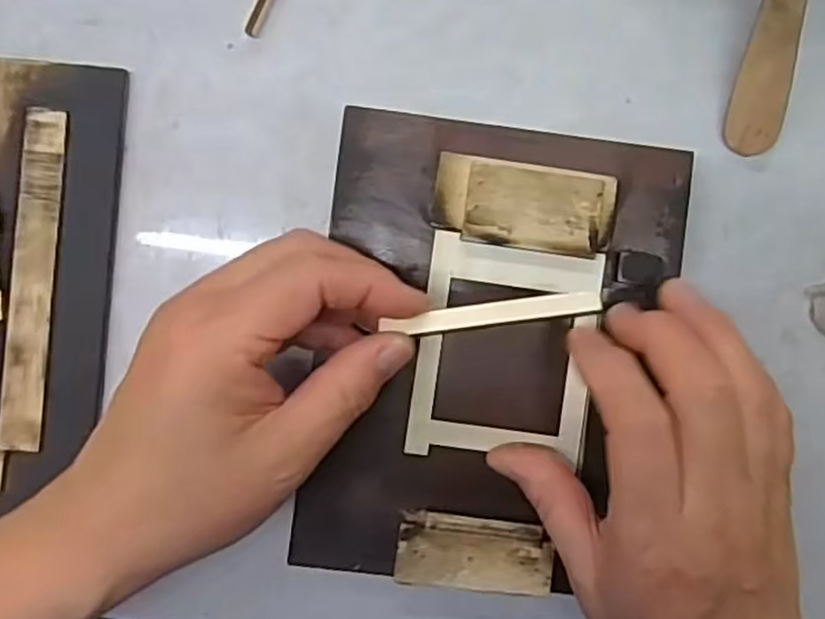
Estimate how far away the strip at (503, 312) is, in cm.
25.1
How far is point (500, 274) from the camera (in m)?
0.286
